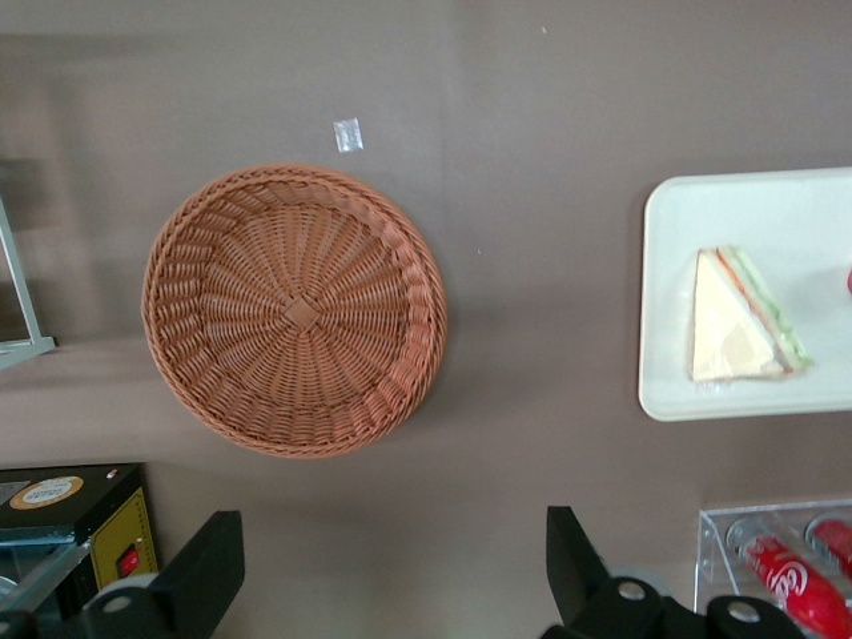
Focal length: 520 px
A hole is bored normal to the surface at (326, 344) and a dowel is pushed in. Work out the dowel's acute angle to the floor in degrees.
About 88°.
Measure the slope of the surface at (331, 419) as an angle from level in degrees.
About 51°.
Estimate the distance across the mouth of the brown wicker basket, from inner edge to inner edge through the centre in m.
About 0.275 meters.
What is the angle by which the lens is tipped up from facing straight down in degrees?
About 12°.
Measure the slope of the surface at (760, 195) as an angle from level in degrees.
About 0°.
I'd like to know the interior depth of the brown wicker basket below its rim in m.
About 0.049 meters.
